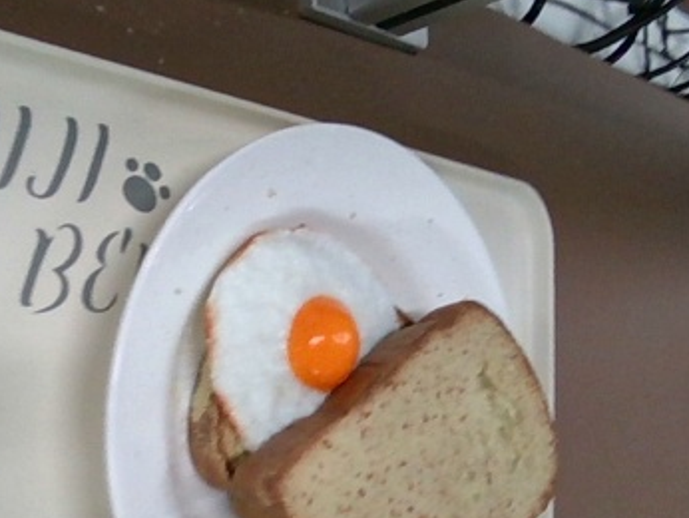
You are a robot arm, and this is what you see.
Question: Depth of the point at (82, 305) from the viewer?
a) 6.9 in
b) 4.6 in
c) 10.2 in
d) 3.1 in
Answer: c) 10.2 in

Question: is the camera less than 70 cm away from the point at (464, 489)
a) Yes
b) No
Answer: a) Yes

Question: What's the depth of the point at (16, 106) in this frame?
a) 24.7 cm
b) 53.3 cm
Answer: a) 24.7 cm

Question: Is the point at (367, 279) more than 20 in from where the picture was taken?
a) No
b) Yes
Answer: a) No

